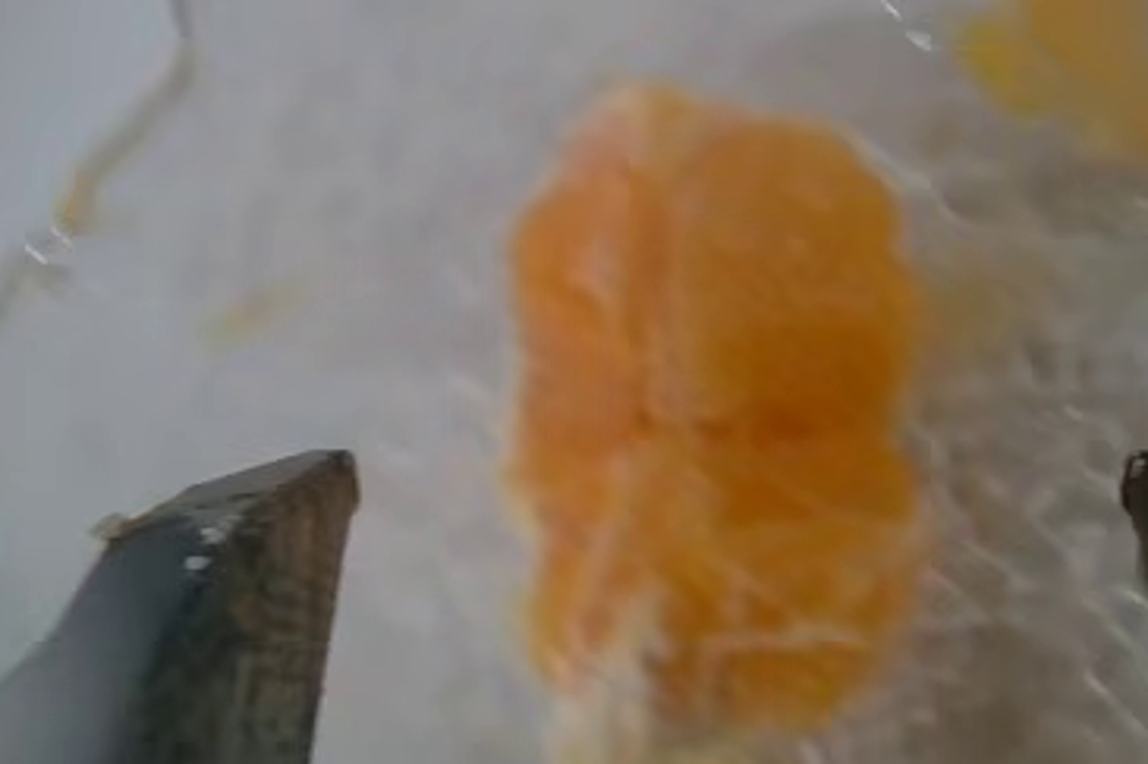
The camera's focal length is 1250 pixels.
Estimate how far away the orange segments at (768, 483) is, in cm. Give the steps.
Real span ≈ 3.8 cm
Opposite edges: (514, 480), (919, 485)
Apparent span = √((919 - 514)² + (485 - 480)²) = 405 px
Distance = focal length · real span / apparent span = 1250 · 3.8 / 405 = 11.7 cm
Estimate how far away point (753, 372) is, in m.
0.111
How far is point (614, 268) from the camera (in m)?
0.114
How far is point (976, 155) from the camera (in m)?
0.128
